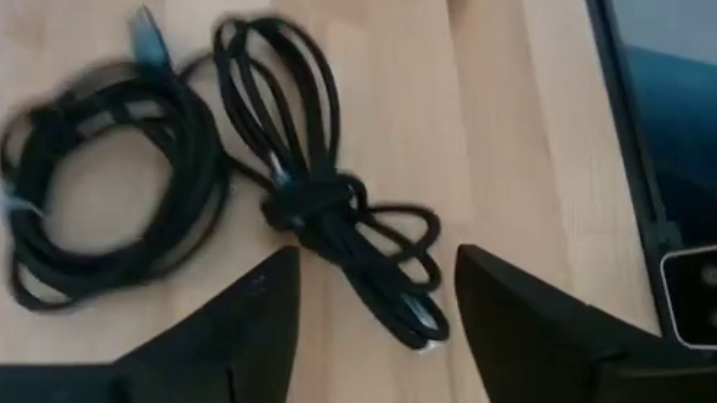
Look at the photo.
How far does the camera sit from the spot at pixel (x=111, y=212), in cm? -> 17.3 centimeters
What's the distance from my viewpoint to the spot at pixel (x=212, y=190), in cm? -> 17.7 centimeters
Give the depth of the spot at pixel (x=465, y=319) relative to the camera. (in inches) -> 3.9 inches
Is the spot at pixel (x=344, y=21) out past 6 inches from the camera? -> Yep
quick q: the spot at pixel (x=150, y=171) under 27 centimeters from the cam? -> Yep
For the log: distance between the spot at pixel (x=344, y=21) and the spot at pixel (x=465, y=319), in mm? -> 168 millimeters
